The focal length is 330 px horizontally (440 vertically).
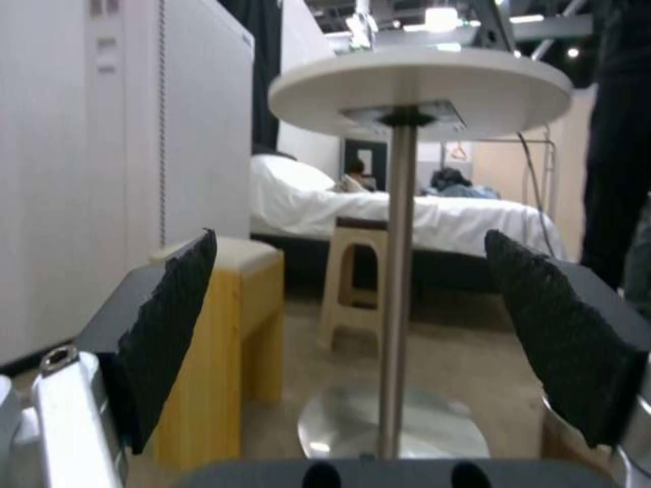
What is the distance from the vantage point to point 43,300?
1295 millimetres

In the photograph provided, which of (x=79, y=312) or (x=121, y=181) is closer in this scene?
(x=121, y=181)

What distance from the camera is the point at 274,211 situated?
216.3 centimetres

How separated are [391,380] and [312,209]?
4.093 feet

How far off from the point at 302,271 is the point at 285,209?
1.065 feet

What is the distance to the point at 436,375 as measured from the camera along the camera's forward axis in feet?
4.520

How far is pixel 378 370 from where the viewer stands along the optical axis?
1409 millimetres

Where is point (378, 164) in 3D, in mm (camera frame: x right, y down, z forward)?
(824, -957, 5138)

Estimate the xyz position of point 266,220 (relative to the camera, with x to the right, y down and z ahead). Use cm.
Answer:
(-38.6, -12.7, 217.5)

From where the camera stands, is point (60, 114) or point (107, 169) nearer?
point (107, 169)

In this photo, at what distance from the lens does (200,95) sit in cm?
112.0

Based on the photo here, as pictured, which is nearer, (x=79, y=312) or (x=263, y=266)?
(x=263, y=266)

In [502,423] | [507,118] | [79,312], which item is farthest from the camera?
[79,312]

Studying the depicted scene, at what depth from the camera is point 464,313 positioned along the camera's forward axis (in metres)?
2.149

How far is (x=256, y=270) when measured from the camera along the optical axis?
0.901m

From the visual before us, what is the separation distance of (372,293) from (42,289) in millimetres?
1490

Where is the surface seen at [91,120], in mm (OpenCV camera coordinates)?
(-730, -295, 1026)

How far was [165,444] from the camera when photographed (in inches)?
34.25

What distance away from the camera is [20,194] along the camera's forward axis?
1.204m

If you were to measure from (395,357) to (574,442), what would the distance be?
1.495 feet

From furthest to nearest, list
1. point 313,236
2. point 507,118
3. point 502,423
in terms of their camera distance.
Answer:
point 313,236 → point 502,423 → point 507,118

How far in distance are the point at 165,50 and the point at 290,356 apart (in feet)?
3.270

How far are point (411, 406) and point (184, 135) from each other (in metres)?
1.015
